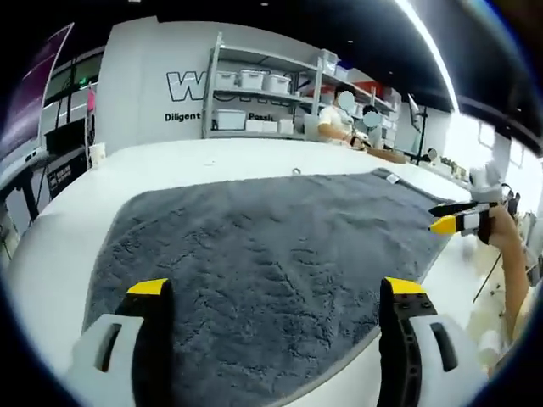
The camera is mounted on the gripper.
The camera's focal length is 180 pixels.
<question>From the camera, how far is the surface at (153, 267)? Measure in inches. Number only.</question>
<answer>5.0</answer>
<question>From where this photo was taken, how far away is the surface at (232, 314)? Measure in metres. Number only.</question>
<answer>0.098</answer>
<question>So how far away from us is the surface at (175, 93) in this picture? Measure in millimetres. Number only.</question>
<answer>1463</answer>
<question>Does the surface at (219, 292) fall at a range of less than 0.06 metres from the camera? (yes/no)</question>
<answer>No.</answer>
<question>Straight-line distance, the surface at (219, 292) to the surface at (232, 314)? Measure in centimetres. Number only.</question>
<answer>2.0</answer>
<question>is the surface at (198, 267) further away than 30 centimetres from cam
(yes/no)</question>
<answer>No.</answer>
